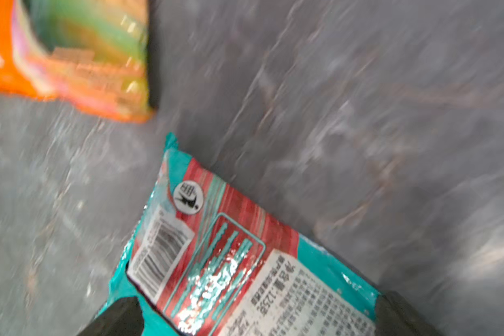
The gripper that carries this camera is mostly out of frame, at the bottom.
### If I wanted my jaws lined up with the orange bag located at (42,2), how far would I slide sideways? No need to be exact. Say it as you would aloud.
left by ninety-one millimetres

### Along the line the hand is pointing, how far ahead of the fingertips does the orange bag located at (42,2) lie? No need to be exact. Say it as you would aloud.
sixty-six millimetres

